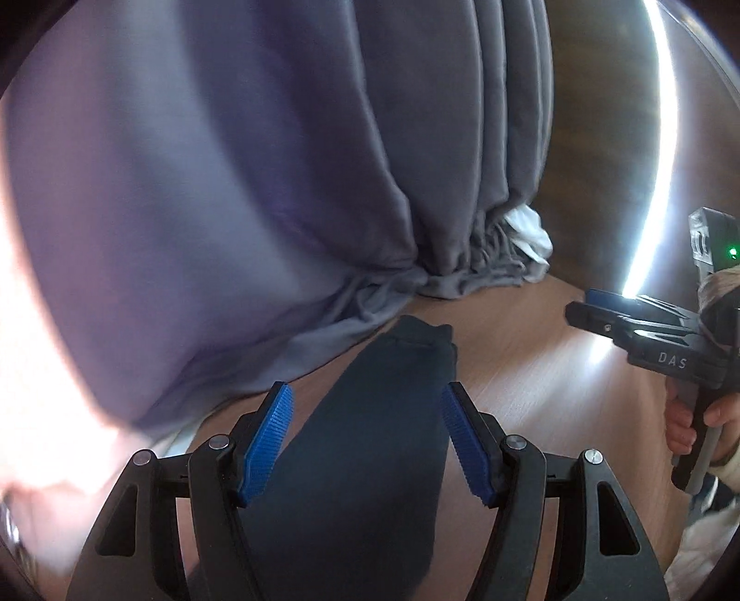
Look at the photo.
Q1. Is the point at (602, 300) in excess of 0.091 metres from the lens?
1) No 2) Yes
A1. 2

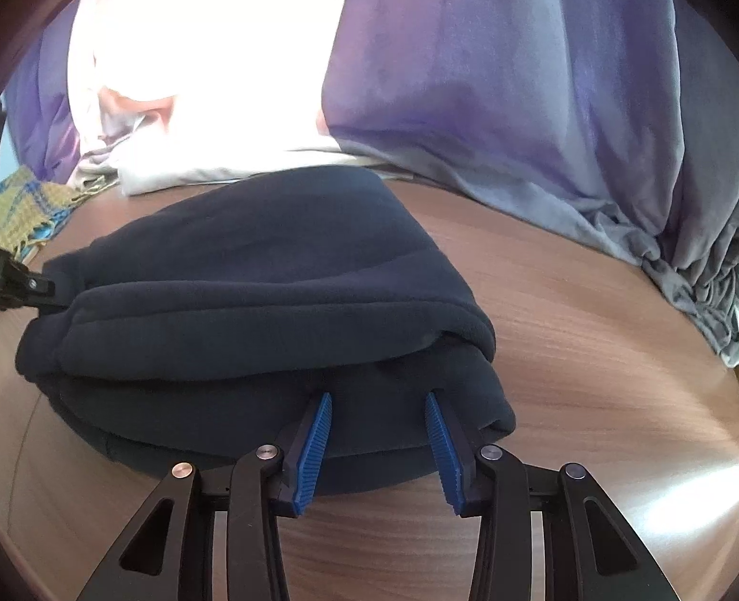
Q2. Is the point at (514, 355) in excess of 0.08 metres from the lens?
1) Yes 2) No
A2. 1

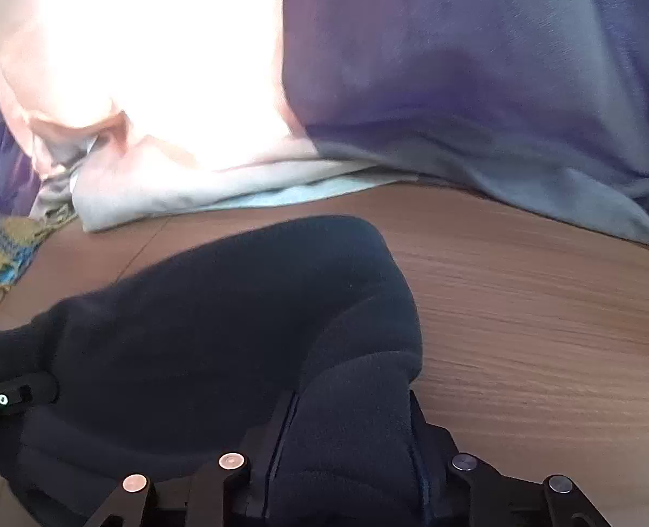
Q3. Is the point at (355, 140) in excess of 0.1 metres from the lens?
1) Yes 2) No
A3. 1

